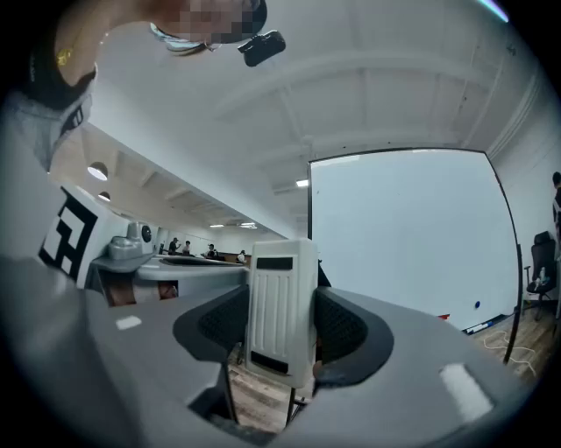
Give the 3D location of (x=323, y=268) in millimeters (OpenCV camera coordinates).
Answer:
(173, 191, 527)

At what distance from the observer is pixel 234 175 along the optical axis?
2.756m

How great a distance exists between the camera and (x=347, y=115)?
188.4cm

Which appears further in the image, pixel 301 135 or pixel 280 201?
pixel 280 201

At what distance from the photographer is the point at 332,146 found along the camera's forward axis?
8.407 ft

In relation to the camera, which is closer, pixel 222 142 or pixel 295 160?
pixel 222 142

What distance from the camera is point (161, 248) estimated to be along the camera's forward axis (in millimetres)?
4919

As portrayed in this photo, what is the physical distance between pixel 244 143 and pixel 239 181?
909mm

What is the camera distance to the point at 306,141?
2537mm

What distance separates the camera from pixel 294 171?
3.421 metres

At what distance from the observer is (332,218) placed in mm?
569

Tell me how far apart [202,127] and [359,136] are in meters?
3.031

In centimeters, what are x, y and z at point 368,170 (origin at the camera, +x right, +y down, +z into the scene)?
(41.6, -25.3, 54.5)

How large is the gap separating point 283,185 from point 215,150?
2273 mm

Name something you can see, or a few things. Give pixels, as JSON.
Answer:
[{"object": "white ribbed eraser", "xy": [280, 305]}]

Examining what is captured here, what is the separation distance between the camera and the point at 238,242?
563.0 cm

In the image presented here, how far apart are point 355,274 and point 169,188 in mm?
6191

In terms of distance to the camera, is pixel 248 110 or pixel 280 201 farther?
pixel 280 201
